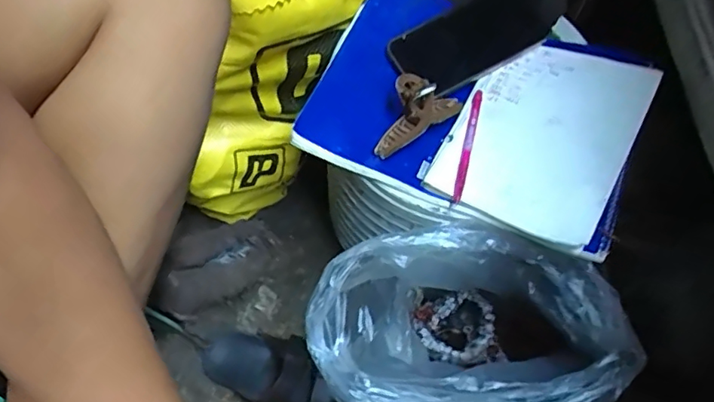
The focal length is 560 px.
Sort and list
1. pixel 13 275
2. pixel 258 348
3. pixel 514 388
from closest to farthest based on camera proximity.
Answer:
pixel 13 275
pixel 514 388
pixel 258 348

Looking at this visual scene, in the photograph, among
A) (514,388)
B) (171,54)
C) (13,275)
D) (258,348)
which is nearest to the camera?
(13,275)

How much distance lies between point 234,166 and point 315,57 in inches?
6.99

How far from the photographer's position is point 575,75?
56.4 centimetres

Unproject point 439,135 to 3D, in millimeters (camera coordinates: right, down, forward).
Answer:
(79, -62, 539)

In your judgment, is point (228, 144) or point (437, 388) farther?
point (228, 144)

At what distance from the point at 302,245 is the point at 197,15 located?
0.599 m

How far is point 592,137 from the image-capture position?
20.92 inches

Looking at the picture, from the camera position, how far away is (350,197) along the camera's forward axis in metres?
0.616

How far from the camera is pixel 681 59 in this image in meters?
0.568

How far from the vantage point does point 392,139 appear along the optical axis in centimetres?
52.5

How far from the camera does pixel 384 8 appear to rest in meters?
0.578

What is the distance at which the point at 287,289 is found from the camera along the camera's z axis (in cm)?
85.0

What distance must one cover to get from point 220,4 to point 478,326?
0.530 m

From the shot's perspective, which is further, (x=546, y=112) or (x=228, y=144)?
(x=228, y=144)

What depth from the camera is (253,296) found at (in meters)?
0.841

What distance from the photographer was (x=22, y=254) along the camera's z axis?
249 mm

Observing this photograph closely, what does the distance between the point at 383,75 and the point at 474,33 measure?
0.501 feet

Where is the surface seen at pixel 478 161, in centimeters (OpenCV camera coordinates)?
(12.4, -4.0, 58.2)

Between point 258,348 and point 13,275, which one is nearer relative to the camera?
point 13,275

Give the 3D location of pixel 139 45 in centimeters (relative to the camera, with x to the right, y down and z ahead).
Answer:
(-10.7, -7.6, 27.8)

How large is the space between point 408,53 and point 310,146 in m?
0.140

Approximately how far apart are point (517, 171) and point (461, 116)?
0.260 ft
